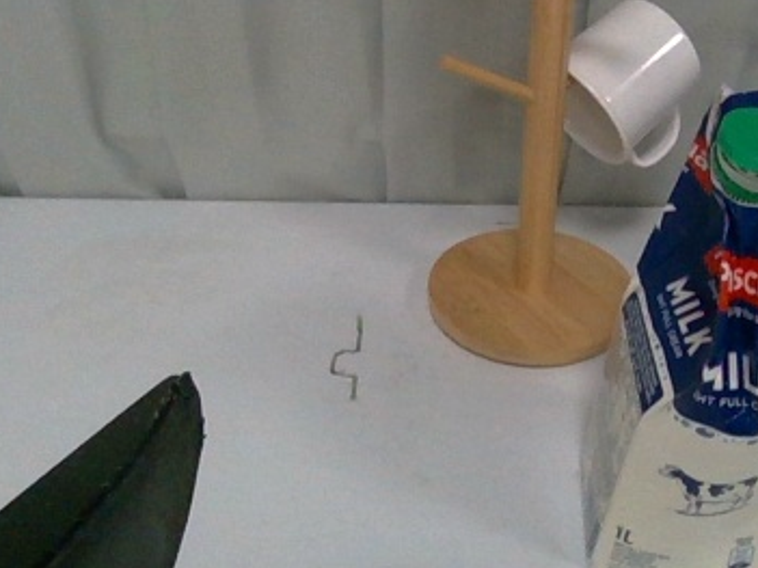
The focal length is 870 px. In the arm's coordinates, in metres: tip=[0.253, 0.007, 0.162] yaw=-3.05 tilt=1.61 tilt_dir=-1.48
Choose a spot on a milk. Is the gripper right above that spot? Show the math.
Milk: pixel (696, 383)
Going straight down, the gripper lands: below the image
Gap right in the image ≈ 0.076 m
Gap up in the image ≈ 0.151 m
Image right, in the arm's axes = (cos(yaw), sin(yaw)) = (cos(-3.05), sin(-3.05)) = (-0.996, -0.091)
Image up, in the arm's axes = (-sin(yaw), cos(yaw)) = (0.091, -0.996)
Move = gap right × image right + gap up × image up = 0.076 × (-0.996, -0.091) + 0.151 × (0.091, -0.996) = (-0.062, -0.157) m
New position = tip + move = (0.253, 0.007) + (-0.062, -0.157) = (0.191, -0.150) m
Length of the move = √((-0.062)² + (-0.157)²) = 0.169 m
Lined up (within 0.02 m)? 0.169 ≥ 0.02, so no
